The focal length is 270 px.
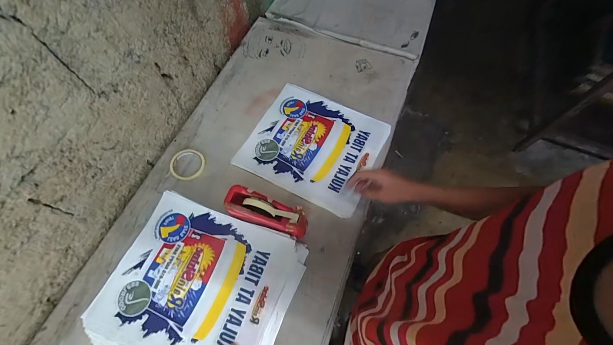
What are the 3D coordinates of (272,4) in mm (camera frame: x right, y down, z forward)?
(-141, -694, 1106)

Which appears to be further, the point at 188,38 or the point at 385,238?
the point at 385,238

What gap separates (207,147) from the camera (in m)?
0.843

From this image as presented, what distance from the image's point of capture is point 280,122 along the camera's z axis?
0.838 meters

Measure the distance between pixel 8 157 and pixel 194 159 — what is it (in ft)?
1.228

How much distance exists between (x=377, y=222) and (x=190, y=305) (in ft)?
3.469

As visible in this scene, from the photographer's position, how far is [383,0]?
3.428ft

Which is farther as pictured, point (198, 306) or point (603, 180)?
point (198, 306)

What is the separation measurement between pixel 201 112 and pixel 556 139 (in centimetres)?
194.1

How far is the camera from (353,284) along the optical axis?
4.313 ft

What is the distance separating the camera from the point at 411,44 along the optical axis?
93.8 cm

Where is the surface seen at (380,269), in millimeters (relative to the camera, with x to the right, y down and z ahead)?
(166, 219, 603)

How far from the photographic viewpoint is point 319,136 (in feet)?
2.675

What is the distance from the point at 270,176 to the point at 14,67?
1.736ft

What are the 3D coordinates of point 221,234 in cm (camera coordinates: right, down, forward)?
(-21.2, 15.4, 66.3)

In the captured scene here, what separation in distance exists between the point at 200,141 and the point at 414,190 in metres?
0.643

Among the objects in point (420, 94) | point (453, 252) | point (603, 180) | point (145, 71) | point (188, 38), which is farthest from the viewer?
point (420, 94)

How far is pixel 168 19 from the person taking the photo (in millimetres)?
724

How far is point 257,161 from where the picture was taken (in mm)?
784

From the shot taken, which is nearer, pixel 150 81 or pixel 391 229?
pixel 150 81

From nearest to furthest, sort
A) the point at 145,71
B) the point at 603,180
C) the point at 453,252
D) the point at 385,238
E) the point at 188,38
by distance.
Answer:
the point at 603,180 → the point at 453,252 → the point at 145,71 → the point at 188,38 → the point at 385,238

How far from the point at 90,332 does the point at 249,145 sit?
567mm

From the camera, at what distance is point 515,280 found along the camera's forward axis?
0.869ft
